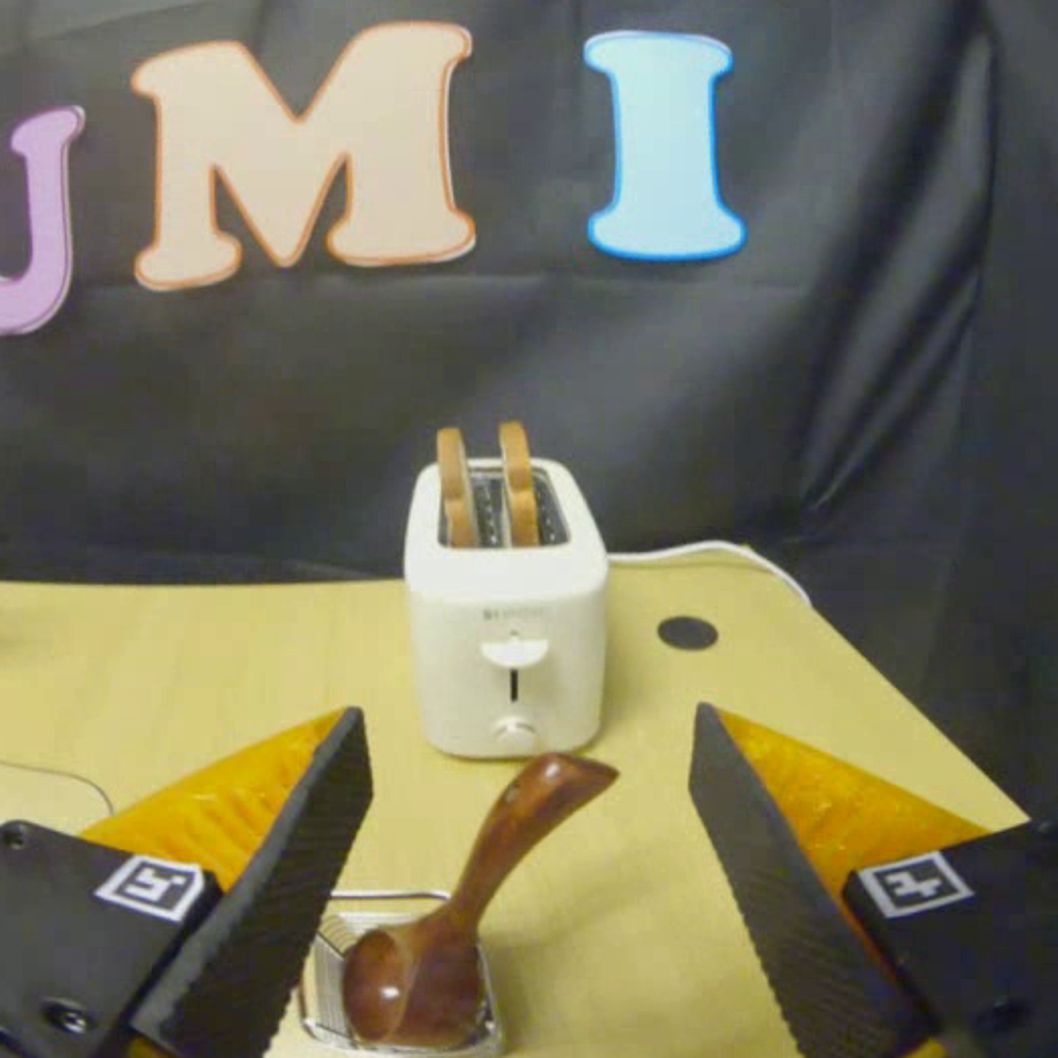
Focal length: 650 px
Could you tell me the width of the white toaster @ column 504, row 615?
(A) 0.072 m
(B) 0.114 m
(B)
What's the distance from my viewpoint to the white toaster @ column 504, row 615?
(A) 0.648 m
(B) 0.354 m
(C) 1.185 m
(B)
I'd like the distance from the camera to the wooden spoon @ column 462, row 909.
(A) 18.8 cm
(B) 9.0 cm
(A)
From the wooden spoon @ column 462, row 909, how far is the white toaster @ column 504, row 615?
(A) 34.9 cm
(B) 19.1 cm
(B)
